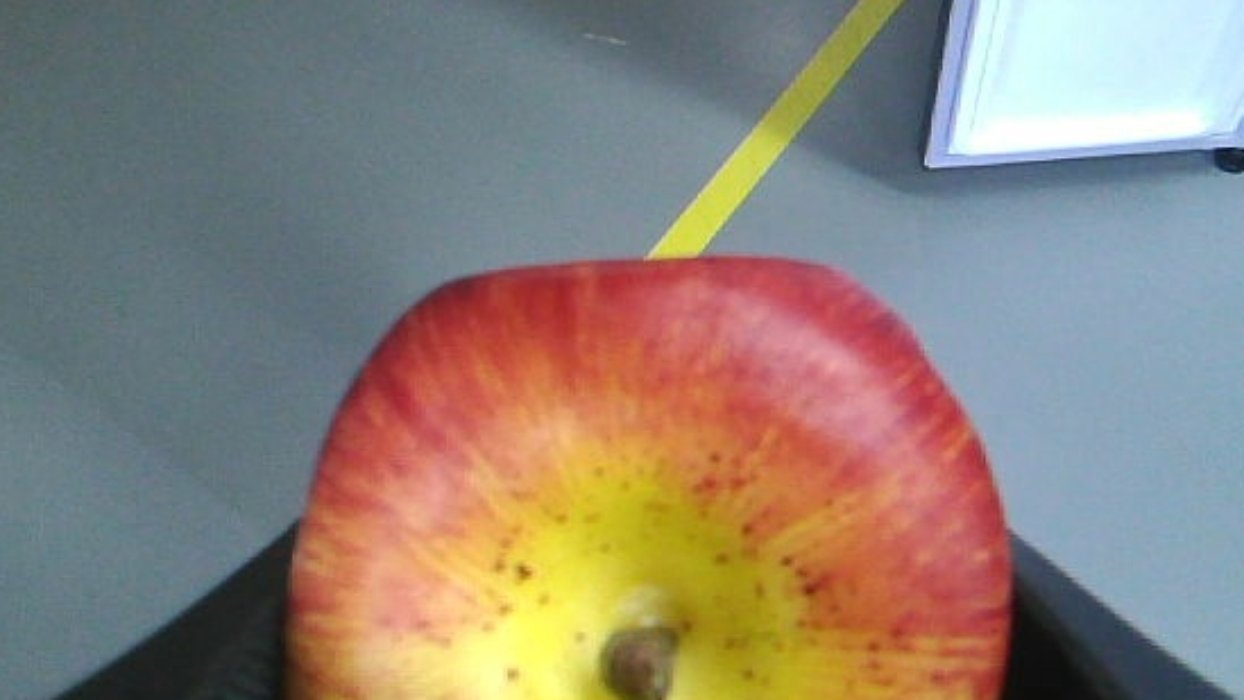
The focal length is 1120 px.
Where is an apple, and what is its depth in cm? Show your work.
Location: (649, 630)
Endpoints: (291, 581), (1009, 581)
Size in pixels = 1009 - 291 = 718 px
Real size ~ 6.4 cm
Depth = focal length * real size / size in pixels = 1120 * 6.4 / 718 = 10.0 cm
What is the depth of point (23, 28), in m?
1.78
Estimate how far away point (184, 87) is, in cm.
165.9
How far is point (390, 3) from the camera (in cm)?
171.5
